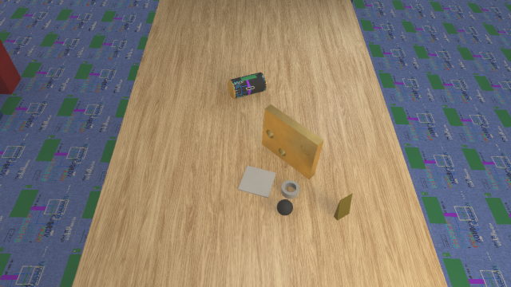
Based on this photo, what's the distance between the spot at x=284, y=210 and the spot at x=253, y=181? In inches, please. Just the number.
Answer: 5.4
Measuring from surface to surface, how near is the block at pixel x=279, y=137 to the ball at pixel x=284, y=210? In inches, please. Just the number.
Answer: 4.4
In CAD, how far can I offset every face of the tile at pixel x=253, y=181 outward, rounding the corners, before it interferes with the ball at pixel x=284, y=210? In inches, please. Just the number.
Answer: 1.6
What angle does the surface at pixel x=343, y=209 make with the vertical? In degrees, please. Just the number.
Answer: 10
